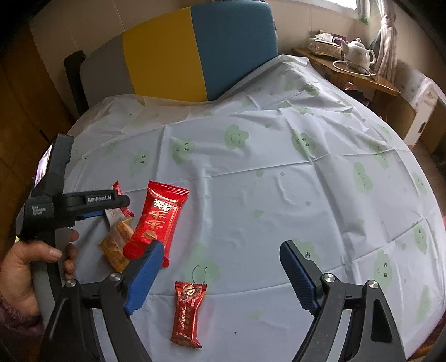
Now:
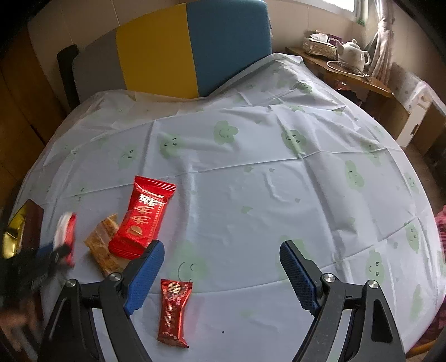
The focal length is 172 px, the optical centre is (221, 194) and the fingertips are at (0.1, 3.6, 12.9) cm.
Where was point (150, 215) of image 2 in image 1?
[164, 219]
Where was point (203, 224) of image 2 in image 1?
[216, 228]
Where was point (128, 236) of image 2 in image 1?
[143, 240]
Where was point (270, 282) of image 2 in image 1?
[280, 284]
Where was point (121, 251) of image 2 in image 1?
[135, 255]
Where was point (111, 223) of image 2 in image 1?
[125, 227]
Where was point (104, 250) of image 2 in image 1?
[118, 254]
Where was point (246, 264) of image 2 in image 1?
[257, 266]
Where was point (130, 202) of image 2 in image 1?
[145, 207]
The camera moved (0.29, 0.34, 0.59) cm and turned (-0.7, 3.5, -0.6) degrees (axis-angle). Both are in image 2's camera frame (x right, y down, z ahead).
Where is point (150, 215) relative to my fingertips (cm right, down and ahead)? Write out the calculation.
In image 1: (164, 219)
Lens distortion: small
With the camera's turn undone = (164, 219) rotated by (0.7, -3.5, 0.6) degrees = (152, 217)
Parallax in x = 152 − 150 = 2 px, too small to triangulate
Depth by eye ≈ 20.3 cm
Right of the camera ≈ -9.0 cm
Down from the camera ≈ 2.7 cm
From the fingertips = (right, down, depth) − fingertips = (-9.0, 2.7, 20.3) − (0.1, 3.6, 12.9) = (-9.1, -0.9, 7.4) cm
Between the fingers? no
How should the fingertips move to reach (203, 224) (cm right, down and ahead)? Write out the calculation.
In image 1: (216, 228)
Lens distortion: small
With the camera's turn undone = (216, 228) rotated by (0.7, -3.5, 0.6) degrees = (205, 226)
Parallax in x = 205 − 203 = 2 px, too small to triangulate
Depth by eye ≈ 20.9 cm
Right of the camera ≈ -2.2 cm
Down from the camera ≈ 3.8 cm
From the fingertips = (right, down, depth) − fingertips = (-2.2, 3.8, 20.9) − (0.1, 3.6, 12.9) = (-2.3, 0.2, 8.0) cm
Between the fingers? no
